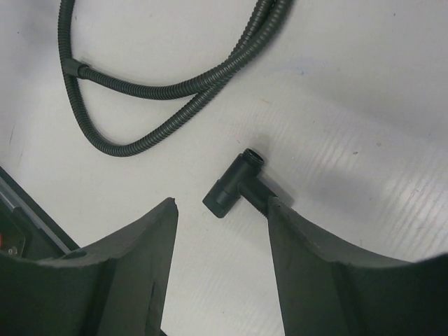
Prompt: So is the hose near (269, 13) left of the fingers, or right of them?
a: right
b: left
Response: a: right

Prompt: Is the black T-shaped pipe fitting near (239, 182) still farther away than 9.3 centimetres along the line the tool tip is pointing?
a: No
b: Yes
Response: a: No

Prompt: Tell me the along-axis distance from the gripper's tips to the hose near (269, 13).
a: 16.1 centimetres
b: 4.3 centimetres
c: 8.3 centimetres
d: 2.2 centimetres
Response: a: 16.1 centimetres

Prompt: Gripper needs to go left or right to reach the black T-shaped pipe fitting near (239, 182)?
a: right
b: left
Response: a: right

